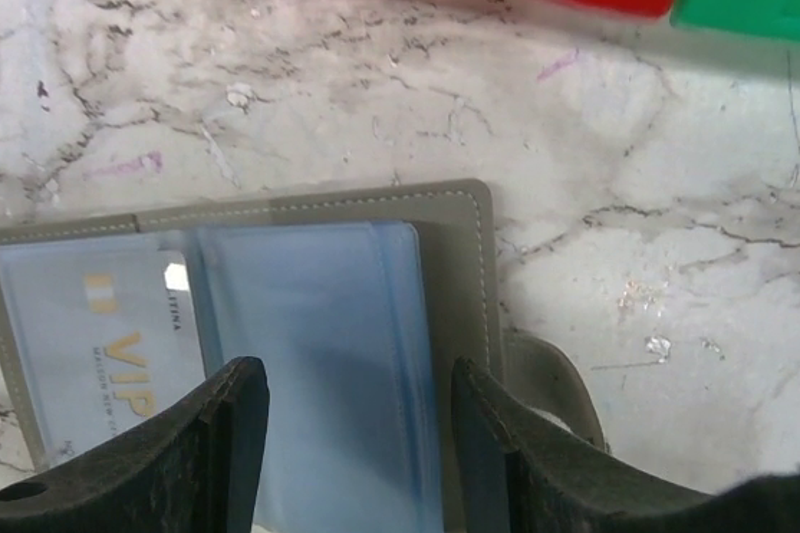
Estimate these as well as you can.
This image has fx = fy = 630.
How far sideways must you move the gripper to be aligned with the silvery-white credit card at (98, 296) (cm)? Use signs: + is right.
-7.6
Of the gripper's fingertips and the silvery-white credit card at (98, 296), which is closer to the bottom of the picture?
the gripper's fingertips
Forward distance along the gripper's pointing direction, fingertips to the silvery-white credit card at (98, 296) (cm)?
3.4
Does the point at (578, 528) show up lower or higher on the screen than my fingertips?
lower
